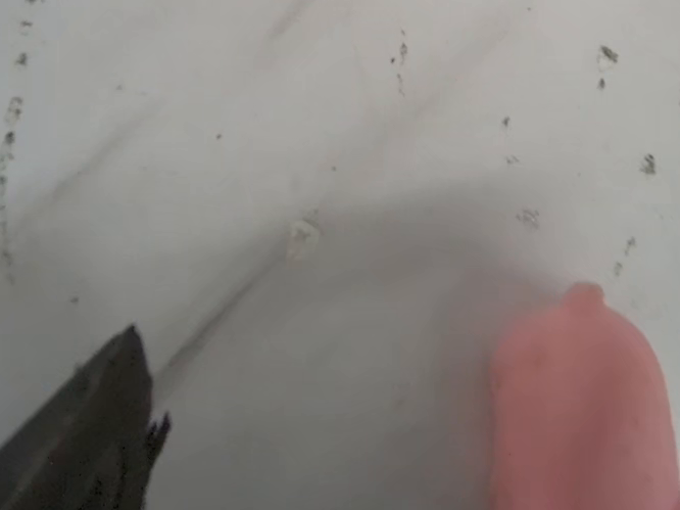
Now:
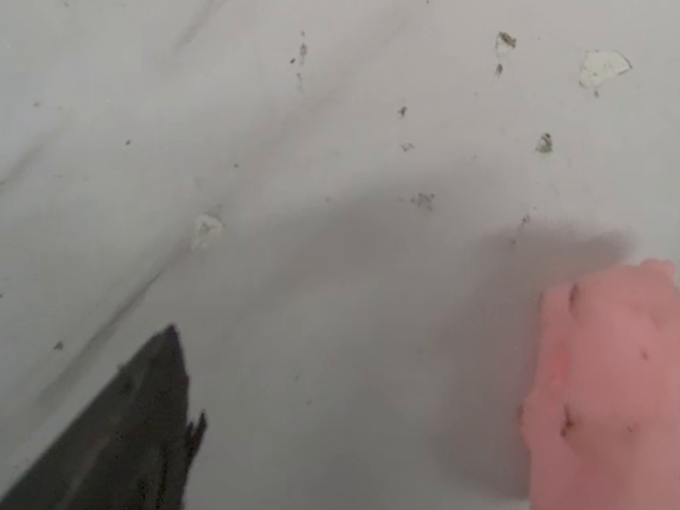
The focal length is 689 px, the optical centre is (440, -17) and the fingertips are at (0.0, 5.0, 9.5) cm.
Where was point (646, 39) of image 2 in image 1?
out of view
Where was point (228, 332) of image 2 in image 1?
[326, 350]
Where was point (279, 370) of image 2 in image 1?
[380, 394]
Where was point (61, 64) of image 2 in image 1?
[146, 46]
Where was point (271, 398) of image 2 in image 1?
[368, 423]
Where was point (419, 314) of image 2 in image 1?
[525, 338]
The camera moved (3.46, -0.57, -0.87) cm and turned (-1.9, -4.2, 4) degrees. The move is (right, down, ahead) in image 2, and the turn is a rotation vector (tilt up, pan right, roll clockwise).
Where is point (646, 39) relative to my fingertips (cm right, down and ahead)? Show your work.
Same point in image 1: out of view, so can't triangulate
Depth ≈ 16.7 cm
Right of the camera = (x - centre x) × depth / focal length = (646 - 440) × 16.7 / 689 = 5.0 cm
Down from the camera = (y - centre y) × depth / focal length = (39 - (-17)) × 16.7 / 689 = 1.4 cm
From the fingertips = (right, down, depth) - fingertips = (5.0, 1.4, 16.7) - (0.0, 5.0, 9.5) = (5.0, -3.6, 7.2) cm
Would closing now pinch that exact spot? no
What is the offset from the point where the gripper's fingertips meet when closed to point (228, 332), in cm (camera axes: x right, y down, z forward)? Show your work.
Same point in image 1: (326, 350)
Lens distortion: small
Without the rotation = (326, 350) rotated by (1.9, 4.2, -4) degrees = (403, 324)
Disparity in x = 403 - 228 = 175 px
Pixels from centre = 403 - 440 = -37 px
Depth = (focal length × move right - pixels from centre × move ahead) / disparity = (689 × 3.46 - (-37) × (-0.87)) / 175 = (2383.94 - 32.19) / 175 = 2351.75 / 175 = 13.4 cm
Right of the camera ≈ -4.1 cm
Down from the camera ≈ 6.4 cm
From the fingertips = (right, down, depth) - fingertips = (-4.1, 6.4, 13.4) - (0.0, 5.0, 9.5) = (-4.1, 1.4, 3.9) cm
Would closing now pinch that exact spot? no
